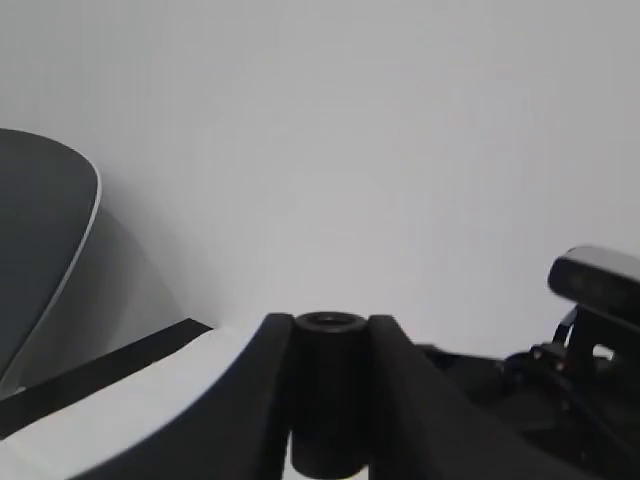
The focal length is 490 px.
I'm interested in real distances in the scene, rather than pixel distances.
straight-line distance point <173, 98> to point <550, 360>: 727mm.
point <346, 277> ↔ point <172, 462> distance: 692mm.
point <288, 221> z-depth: 770mm.
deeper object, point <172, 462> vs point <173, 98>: Point <173, 98>.
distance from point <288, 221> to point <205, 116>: 216mm.
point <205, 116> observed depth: 792mm.
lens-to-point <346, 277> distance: 748mm.
